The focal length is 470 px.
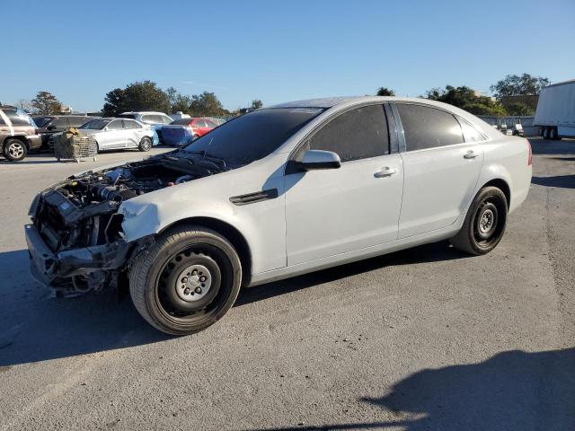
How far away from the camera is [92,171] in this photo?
4.73 metres

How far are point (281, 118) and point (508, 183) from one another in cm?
262

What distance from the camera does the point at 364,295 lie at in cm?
410

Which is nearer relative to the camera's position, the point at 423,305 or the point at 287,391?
the point at 287,391

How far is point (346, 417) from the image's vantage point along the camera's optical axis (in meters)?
2.54

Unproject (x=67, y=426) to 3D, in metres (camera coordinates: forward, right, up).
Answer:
(2.47, -1.16, -1.12)

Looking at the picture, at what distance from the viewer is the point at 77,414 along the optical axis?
257 cm

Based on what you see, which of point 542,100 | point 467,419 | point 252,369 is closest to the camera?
point 467,419

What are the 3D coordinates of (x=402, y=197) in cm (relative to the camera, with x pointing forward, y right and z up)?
(418, 103, 16)

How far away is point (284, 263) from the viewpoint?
369 centimetres

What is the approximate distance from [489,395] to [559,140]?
103 feet

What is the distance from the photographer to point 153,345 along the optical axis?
3.30 m

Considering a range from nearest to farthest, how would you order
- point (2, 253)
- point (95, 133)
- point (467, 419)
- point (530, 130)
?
point (467, 419) < point (2, 253) < point (95, 133) < point (530, 130)

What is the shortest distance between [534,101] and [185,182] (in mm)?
71598

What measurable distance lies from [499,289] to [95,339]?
11.2 feet

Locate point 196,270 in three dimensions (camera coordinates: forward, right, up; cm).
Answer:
(335, -65, -40)

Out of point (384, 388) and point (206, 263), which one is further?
point (206, 263)

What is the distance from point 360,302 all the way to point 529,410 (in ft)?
5.28

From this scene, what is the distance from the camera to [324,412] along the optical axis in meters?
2.58

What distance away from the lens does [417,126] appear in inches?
174

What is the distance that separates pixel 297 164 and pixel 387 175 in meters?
0.90

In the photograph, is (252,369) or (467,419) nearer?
(467,419)

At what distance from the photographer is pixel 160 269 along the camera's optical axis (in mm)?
3195
